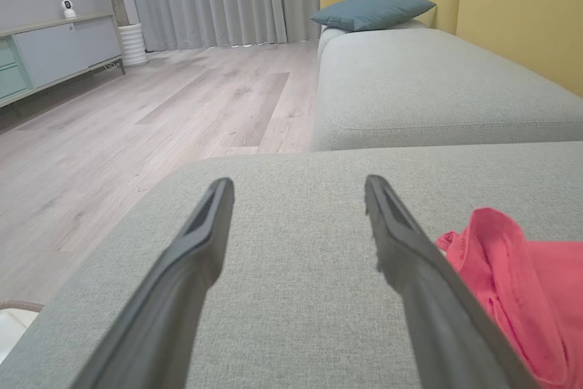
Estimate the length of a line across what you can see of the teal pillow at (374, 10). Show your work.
True span ≈ 64.2 cm
Edges: (311, 19), (434, 3)
Apparent span = sqrt((434 - 311)^2 + (19 - 3)^2) = 124 px
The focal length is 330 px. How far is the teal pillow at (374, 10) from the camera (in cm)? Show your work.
Depth = focal length * true span / apparent span = 330 * 64.2 / 124 = 170.9 cm
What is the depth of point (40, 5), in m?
2.370
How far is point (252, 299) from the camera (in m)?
0.259
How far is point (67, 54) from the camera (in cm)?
220.6
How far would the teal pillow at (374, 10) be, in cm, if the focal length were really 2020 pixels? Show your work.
Depth = focal length * true span / apparent span = 2020 * 64.2 / 124 = 1045.8 cm
